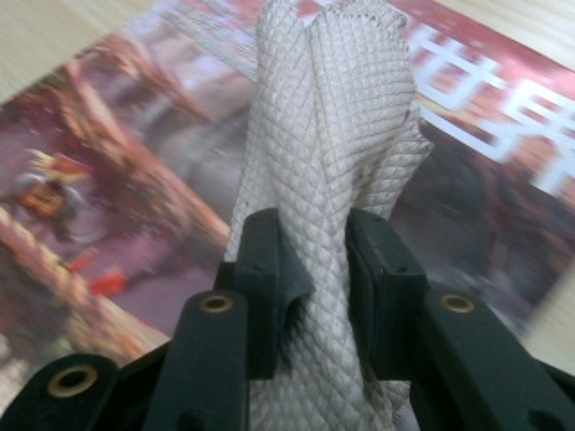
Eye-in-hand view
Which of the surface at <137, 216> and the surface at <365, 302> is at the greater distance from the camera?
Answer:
the surface at <137, 216>
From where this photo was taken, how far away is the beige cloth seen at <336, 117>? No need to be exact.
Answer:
0.09 m
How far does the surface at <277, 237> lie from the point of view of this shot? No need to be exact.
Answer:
0.08 m
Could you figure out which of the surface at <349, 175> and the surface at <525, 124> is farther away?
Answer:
the surface at <525, 124>
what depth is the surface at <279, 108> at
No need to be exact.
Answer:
0.09 m
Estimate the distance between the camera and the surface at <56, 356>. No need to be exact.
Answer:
0.10 m
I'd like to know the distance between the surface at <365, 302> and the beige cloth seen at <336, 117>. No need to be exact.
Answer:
0.04 m
